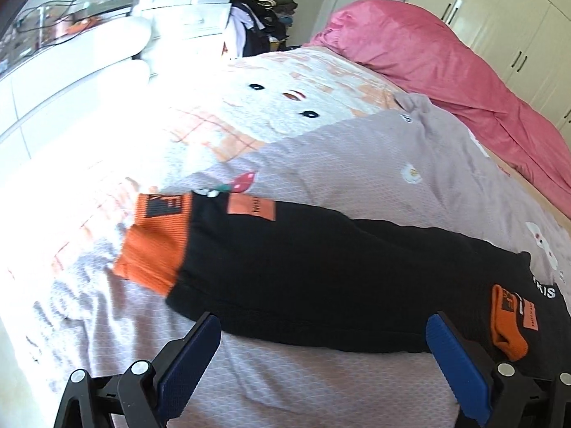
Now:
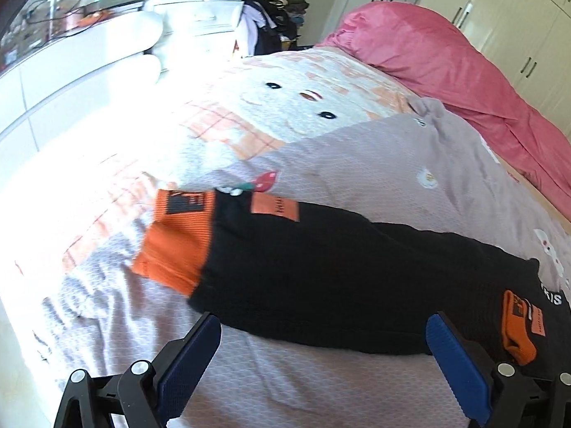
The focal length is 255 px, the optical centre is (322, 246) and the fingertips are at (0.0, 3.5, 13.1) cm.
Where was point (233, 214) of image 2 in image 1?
[210, 215]
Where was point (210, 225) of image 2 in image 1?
[188, 227]
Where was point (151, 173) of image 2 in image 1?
[133, 178]
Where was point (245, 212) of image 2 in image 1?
[222, 213]
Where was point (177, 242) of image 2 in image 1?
[155, 244]
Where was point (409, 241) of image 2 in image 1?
[391, 237]
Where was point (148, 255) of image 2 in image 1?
[127, 258]
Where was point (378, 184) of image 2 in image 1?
[359, 180]
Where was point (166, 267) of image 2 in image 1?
[145, 269]
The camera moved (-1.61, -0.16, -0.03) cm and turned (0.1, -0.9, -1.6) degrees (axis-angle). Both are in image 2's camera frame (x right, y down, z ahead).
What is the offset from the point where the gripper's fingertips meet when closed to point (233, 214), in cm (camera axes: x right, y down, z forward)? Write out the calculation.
Same point in image 1: (210, 215)
Lens distortion: too large to triangulate
Estimated depth ≈ 18.9 cm
Right of the camera ≈ -6.9 cm
Down from the camera ≈ -2.5 cm
From the fingertips = (right, down, depth) - fingertips = (-6.9, -2.5, 18.9) - (0.0, 3.5, 13.1) = (-6.9, -6.0, 5.8) cm
Between the fingers? no
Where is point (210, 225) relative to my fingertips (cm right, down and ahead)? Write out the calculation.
Same point in image 1: (188, 227)
Lens distortion: too large to triangulate
Estimated depth ≈ 17.6 cm
Right of the camera ≈ -8.2 cm
Down from the camera ≈ -1.5 cm
From the fingertips = (right, down, depth) - fingertips = (-8.2, -1.5, 17.6) - (0.0, 3.5, 13.1) = (-8.2, -5.0, 4.5) cm
Between the fingers? no
